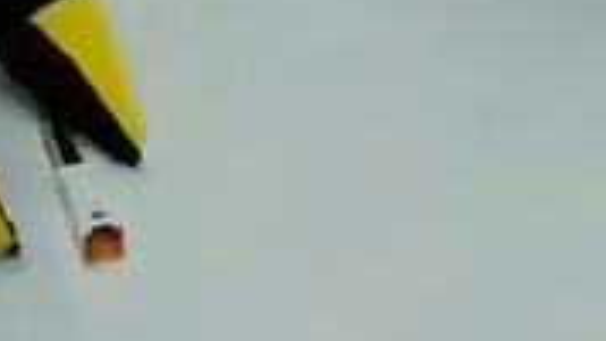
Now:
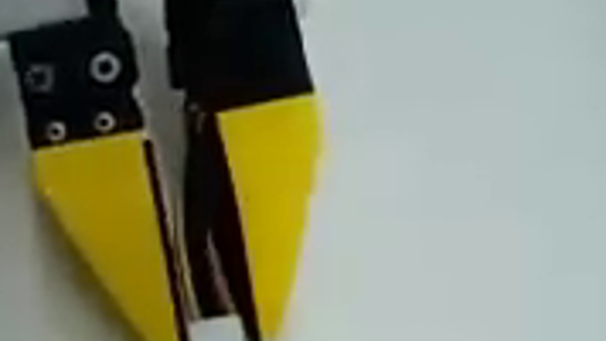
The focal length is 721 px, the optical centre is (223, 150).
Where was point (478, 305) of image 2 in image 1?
[349, 149]
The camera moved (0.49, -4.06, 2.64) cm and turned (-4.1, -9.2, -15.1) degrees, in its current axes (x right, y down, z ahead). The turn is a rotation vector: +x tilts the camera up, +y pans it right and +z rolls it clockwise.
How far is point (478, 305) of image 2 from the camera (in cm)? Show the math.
Match in image 1: (349, 149)
Lens distortion: too large to triangulate
Estimated depth ≈ 17.5 cm
